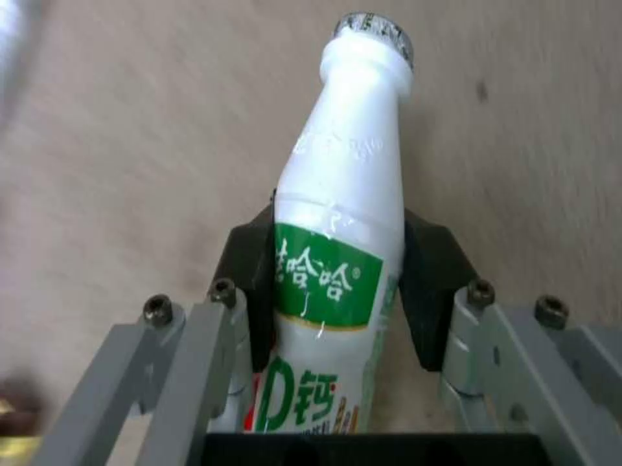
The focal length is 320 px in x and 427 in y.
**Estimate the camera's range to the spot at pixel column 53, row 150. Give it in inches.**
8.5 inches

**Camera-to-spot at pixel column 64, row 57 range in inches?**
8.9 inches

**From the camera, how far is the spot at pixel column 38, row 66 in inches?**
9.1 inches

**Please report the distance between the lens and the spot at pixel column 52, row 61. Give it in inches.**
9.0 inches

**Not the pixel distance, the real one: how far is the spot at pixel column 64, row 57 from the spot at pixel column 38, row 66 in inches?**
0.9 inches

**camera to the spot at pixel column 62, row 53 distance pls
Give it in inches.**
8.9 inches

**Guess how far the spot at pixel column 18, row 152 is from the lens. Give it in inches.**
8.7 inches

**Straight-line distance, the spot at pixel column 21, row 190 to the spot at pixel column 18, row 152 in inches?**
0.9 inches

